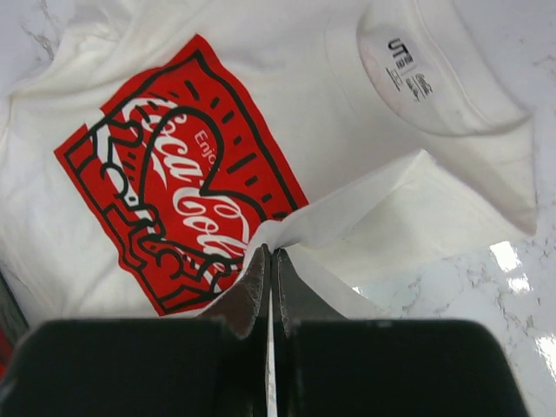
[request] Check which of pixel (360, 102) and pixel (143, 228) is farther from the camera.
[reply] Of pixel (360, 102) and pixel (143, 228), the one with the larger depth is pixel (143, 228).
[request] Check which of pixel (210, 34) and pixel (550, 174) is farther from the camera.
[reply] Of pixel (210, 34) and pixel (550, 174), the one with the larger depth is pixel (210, 34).
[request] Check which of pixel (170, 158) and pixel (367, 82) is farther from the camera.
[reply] Of pixel (170, 158) and pixel (367, 82), the one with the larger depth is pixel (170, 158).
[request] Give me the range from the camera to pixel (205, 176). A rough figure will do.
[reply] Pixel (205, 176) sits 13 inches from the camera.
